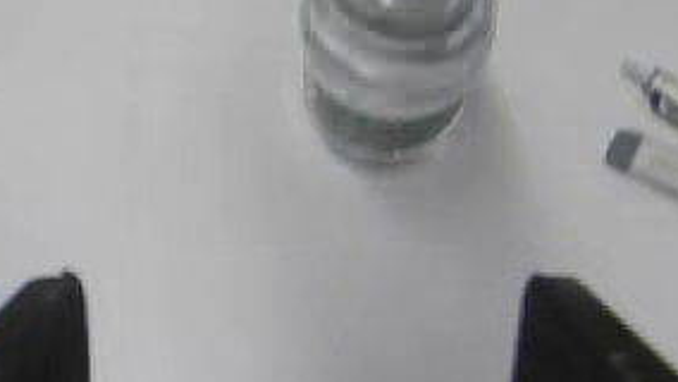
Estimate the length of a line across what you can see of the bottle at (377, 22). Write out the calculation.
Actual size ≈ 5.6 cm
Endpoints: (299, 29), (492, 14)
Apparent size = √((492 − 299)² + (29 − 14)²) = 194 px
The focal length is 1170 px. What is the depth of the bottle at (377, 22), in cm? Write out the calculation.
Depth = focal length × actual size / apparent size = 1170 × 5.6 / 194 = 33.8 cm
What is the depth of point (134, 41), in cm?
45.7
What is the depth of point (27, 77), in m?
0.454
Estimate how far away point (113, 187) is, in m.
0.439
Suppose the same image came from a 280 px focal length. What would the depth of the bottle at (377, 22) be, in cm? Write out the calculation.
Depth = focal length × actual size / apparent size = 280 × 5.6 / 194 = 8.1 cm
